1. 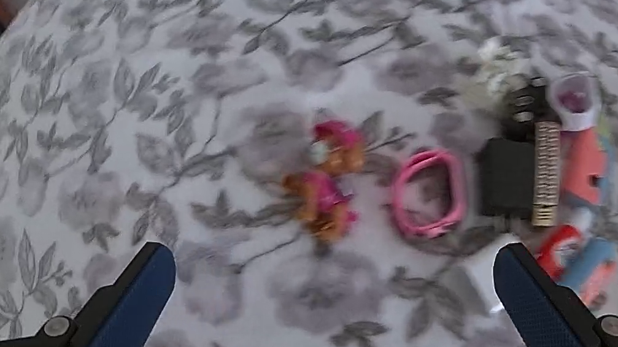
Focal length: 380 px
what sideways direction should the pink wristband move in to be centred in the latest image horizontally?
left
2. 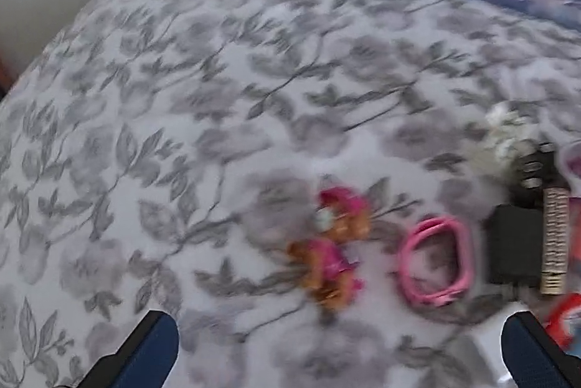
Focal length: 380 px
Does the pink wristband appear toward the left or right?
right
